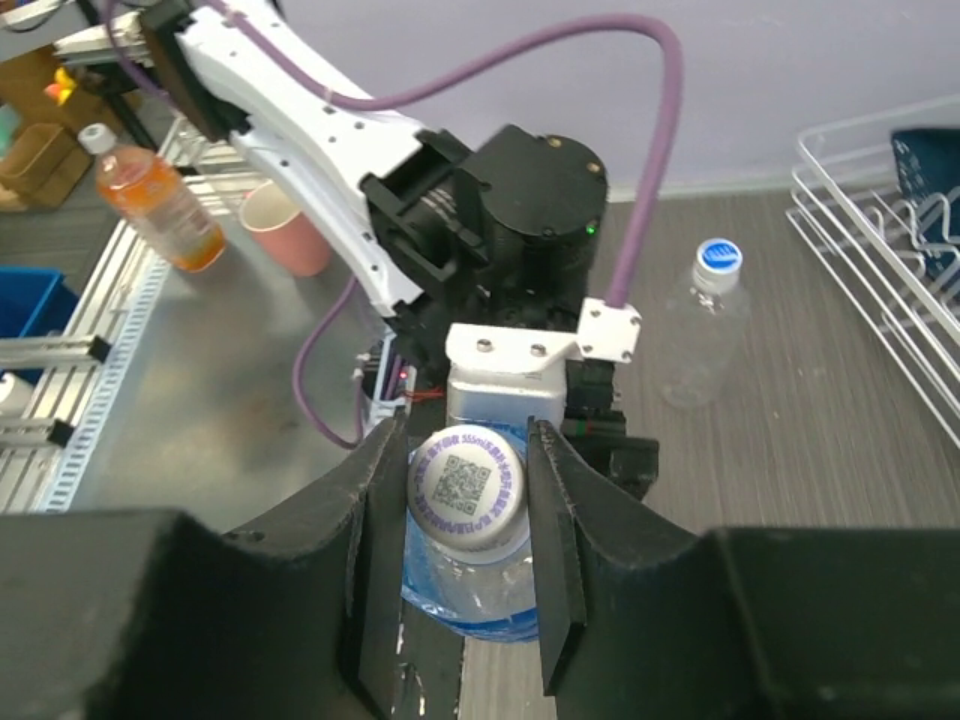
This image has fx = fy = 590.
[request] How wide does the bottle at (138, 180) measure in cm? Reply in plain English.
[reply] 8.3 centimeters, roughly.
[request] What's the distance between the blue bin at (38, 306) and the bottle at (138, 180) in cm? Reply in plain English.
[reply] Somewhere around 90.5 centimeters.
